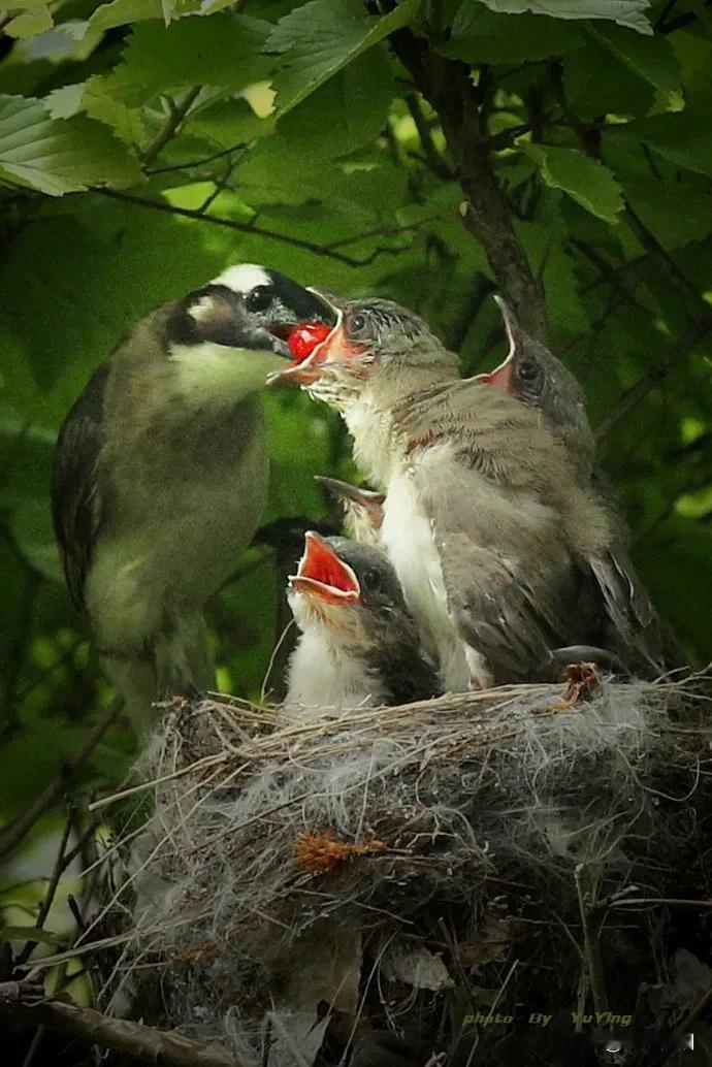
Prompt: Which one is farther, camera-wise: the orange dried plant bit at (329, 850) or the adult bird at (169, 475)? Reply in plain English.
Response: Of the orange dried plant bit at (329, 850) and the adult bird at (169, 475), the one with the larger depth is the adult bird.

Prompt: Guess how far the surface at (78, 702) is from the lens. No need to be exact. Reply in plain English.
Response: The surface at (78, 702) lies at roughly 545 mm from the camera.

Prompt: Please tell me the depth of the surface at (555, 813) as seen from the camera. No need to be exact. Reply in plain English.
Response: In camera coordinates, the surface at (555, 813) has a depth of 470 mm.

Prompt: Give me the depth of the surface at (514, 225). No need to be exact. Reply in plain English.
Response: Looking through the camera, the surface at (514, 225) is about 551 mm away.

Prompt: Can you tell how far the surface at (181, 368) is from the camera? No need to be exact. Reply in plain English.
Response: From the lens, the surface at (181, 368) is about 539 mm away.

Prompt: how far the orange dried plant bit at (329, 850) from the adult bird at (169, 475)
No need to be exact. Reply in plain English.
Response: The 3D distance between the orange dried plant bit at (329, 850) and the adult bird at (169, 475) comes to 123 mm.

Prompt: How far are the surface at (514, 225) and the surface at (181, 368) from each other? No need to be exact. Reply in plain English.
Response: The 3D distance between the surface at (514, 225) and the surface at (181, 368) comes to 96 mm.

